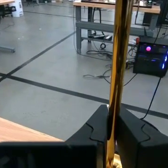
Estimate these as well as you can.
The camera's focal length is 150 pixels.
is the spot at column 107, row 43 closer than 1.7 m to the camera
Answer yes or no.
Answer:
no
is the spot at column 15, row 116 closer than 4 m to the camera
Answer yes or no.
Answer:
yes
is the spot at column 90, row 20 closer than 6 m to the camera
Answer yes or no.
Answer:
yes
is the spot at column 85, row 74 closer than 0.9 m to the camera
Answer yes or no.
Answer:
no
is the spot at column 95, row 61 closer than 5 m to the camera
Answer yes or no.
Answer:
yes
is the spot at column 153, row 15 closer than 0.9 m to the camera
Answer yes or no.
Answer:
no
